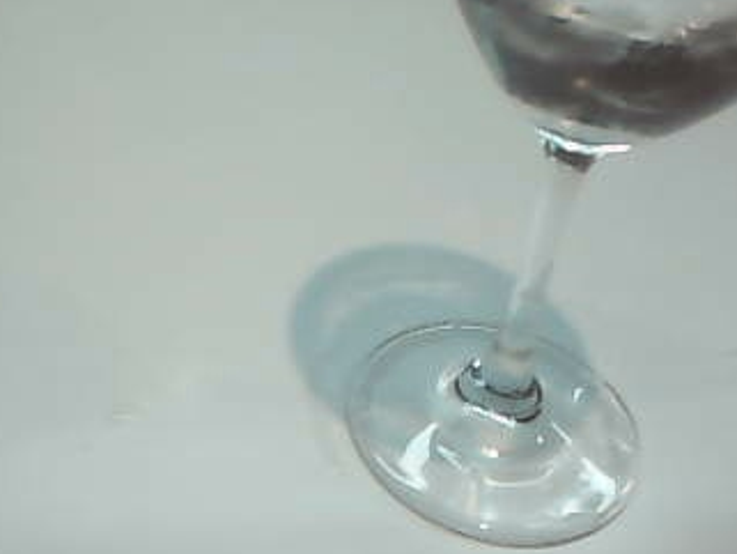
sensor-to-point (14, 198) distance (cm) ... 33.0
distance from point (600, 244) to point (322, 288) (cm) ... 9.7
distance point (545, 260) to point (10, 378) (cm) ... 14.1
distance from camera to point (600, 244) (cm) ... 35.2
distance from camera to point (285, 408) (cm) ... 27.7
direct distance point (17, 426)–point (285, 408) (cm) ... 7.0
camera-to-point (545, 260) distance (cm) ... 25.1
